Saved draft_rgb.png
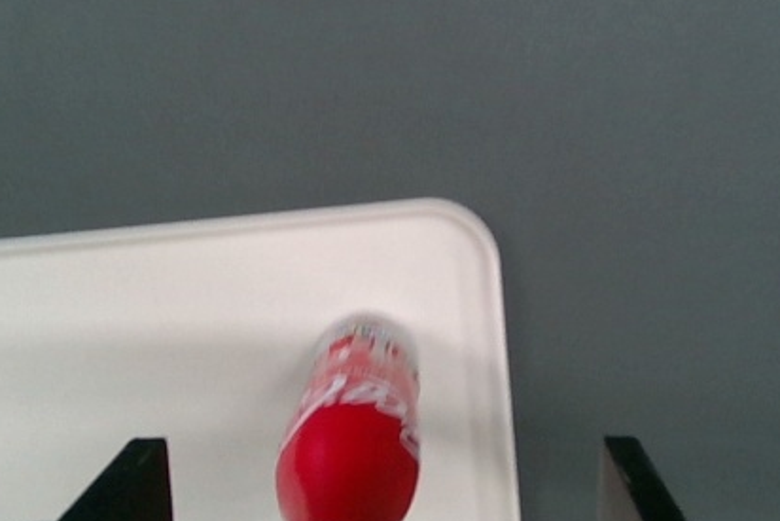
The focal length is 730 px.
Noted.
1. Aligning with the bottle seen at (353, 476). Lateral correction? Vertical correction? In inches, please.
left: 0.6 and down: 2.0
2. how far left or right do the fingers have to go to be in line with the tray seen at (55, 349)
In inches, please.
left: 6.8
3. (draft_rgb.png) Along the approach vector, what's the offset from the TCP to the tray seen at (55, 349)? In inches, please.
7.9
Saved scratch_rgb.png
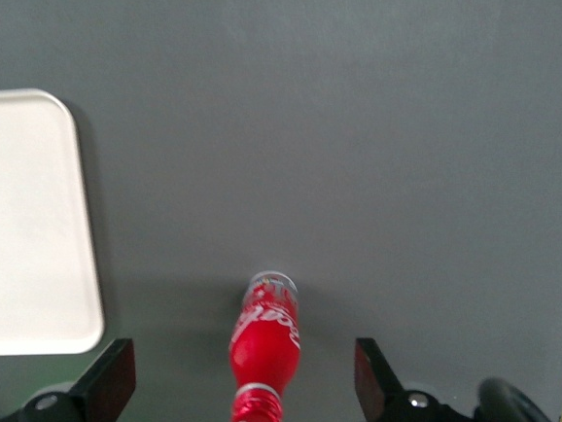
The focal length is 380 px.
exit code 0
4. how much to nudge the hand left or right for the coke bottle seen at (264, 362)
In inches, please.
right: 0.4
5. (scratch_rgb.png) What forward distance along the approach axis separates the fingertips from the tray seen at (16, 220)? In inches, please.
8.7
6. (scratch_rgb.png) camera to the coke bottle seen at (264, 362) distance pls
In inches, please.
9.1
